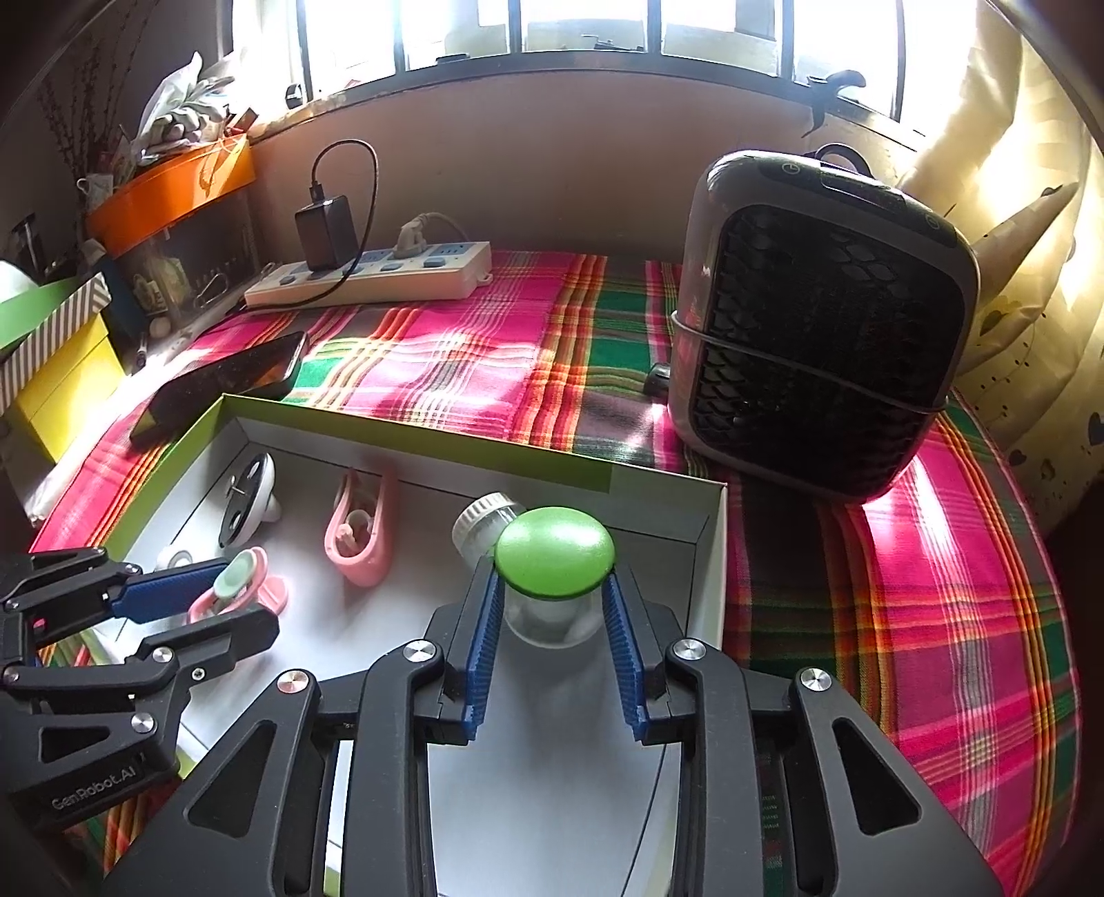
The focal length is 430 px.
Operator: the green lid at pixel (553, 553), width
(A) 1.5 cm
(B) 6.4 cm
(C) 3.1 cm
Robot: (C) 3.1 cm
